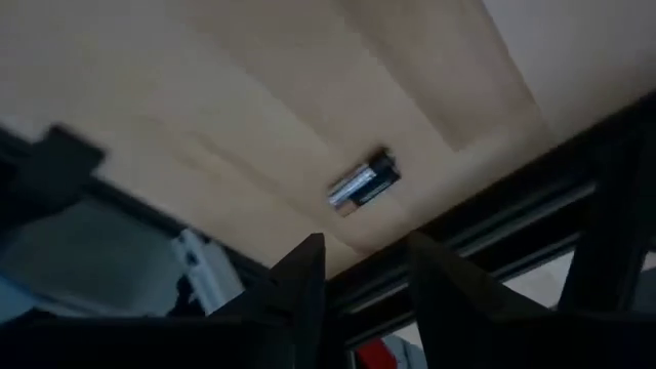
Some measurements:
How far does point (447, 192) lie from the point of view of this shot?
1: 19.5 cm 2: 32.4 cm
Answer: 1
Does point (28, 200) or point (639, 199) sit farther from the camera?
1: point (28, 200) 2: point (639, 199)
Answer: 1
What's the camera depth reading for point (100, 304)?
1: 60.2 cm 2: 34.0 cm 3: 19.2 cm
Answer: 3
